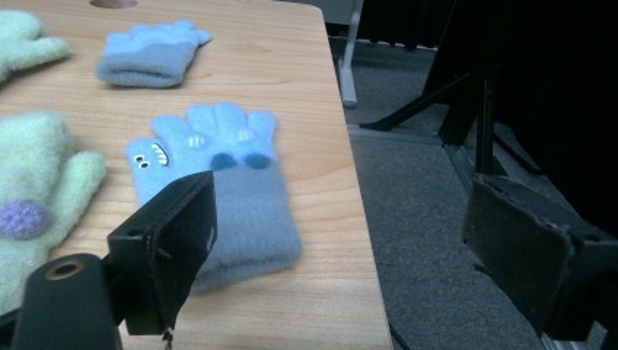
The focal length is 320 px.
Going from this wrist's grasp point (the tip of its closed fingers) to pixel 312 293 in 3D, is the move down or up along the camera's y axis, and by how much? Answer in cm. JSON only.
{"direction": "down", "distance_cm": 4.3}

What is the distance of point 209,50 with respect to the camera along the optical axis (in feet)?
0.98

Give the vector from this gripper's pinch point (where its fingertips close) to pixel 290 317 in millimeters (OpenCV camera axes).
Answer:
(-16, 49, 11)

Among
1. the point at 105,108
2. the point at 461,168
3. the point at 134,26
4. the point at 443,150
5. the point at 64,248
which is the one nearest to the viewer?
the point at 64,248

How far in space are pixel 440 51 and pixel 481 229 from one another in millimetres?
1245

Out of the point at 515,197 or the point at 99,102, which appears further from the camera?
the point at 99,102

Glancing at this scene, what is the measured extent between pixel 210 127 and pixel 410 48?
219.4cm

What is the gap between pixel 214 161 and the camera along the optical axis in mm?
165

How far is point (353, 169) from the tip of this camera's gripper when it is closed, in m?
0.08

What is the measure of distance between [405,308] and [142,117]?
73.7 centimetres

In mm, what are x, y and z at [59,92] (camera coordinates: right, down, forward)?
(-173, -57, 218)

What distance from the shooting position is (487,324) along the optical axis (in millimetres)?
747

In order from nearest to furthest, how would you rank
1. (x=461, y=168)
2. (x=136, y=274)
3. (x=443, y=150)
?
1. (x=136, y=274)
2. (x=461, y=168)
3. (x=443, y=150)

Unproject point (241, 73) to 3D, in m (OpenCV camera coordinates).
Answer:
(-0.057, -0.086, 0.270)

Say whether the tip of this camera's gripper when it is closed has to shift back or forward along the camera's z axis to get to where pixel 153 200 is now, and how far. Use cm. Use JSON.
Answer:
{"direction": "back", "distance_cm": 3.7}

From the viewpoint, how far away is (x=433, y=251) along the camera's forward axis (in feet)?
2.91

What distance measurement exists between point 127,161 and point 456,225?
98.5cm

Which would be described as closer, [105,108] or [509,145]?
[105,108]

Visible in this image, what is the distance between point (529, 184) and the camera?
1143 mm

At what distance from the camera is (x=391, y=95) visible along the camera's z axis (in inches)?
61.82

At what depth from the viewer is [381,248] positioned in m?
0.88

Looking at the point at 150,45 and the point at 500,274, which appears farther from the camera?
the point at 150,45

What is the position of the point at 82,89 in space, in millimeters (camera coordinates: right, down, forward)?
(-161, -61, 225)

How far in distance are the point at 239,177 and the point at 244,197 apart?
1.4 centimetres

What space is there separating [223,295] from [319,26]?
1.140 ft

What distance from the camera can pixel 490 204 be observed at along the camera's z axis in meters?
0.08

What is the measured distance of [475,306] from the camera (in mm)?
776
